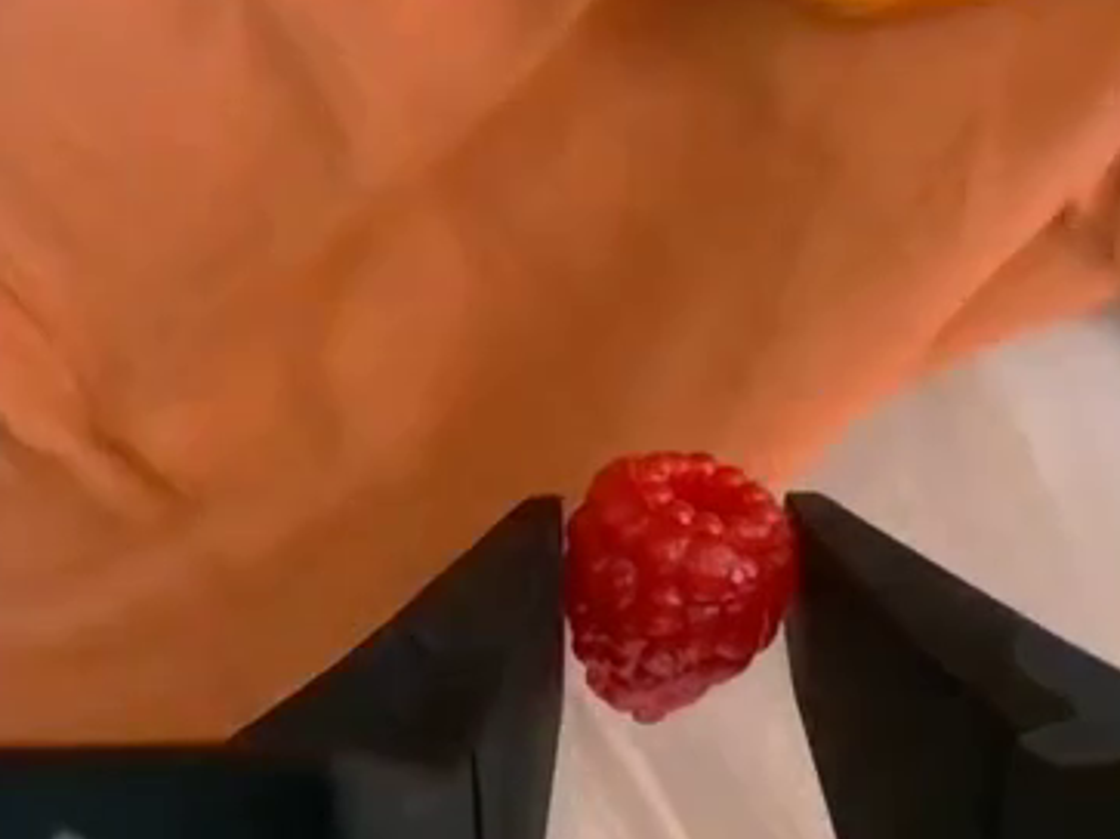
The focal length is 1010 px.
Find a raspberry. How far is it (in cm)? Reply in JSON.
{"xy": [683, 544], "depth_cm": 9.2}
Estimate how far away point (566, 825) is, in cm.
14.7
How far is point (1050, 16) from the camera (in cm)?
11.7
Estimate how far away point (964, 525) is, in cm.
13.7
